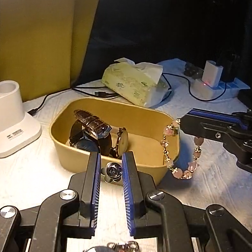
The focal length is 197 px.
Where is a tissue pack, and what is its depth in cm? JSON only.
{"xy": [133, 84], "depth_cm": 37.3}
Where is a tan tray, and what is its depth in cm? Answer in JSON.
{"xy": [158, 120], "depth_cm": 29.4}
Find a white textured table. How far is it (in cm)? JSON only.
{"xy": [11, 184], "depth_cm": 21.6}
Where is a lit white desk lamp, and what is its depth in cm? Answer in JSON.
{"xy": [4, 123], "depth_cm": 28.1}
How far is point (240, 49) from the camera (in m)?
0.83
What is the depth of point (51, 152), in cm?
27.5
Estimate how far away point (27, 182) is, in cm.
22.4
